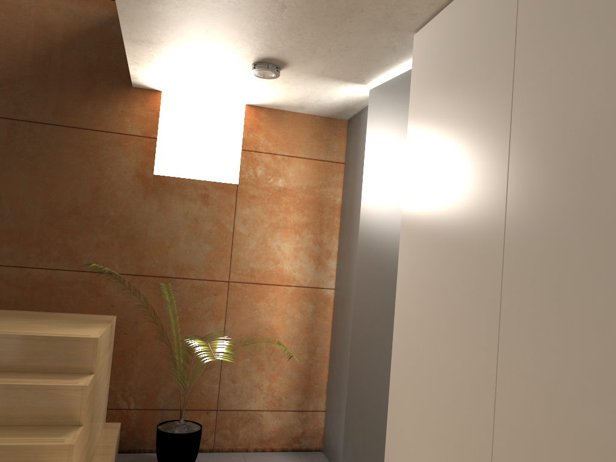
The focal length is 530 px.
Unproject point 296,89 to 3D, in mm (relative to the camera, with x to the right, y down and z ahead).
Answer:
(-73, -936, 3523)

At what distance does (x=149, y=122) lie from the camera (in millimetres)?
3771

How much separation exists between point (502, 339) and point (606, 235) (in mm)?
501

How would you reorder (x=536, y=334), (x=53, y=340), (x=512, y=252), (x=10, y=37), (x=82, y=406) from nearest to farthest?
(x=536, y=334), (x=512, y=252), (x=82, y=406), (x=53, y=340), (x=10, y=37)

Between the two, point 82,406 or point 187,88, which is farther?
point 187,88

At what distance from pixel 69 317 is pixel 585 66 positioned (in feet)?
10.2

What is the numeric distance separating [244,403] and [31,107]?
2.52 metres

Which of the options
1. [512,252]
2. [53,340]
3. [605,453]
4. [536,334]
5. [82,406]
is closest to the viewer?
[605,453]

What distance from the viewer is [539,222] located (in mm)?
1558

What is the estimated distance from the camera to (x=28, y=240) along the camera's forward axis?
11.6 feet

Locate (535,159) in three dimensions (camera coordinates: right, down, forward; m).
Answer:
(0.68, -0.22, 1.60)

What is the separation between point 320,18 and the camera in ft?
8.19

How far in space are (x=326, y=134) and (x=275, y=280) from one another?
1180mm

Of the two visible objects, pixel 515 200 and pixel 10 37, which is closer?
pixel 515 200

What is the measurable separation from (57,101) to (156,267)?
4.29 feet

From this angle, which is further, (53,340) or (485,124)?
(53,340)

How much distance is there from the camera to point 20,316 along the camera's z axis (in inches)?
127

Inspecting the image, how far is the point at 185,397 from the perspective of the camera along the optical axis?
3406 mm

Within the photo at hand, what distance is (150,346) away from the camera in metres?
3.71

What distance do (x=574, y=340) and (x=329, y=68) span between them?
7.19ft

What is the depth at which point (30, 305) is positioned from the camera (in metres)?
3.53

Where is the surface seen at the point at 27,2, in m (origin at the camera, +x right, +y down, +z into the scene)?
(-1.89, -1.54, 3.60)

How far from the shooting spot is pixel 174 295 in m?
3.76
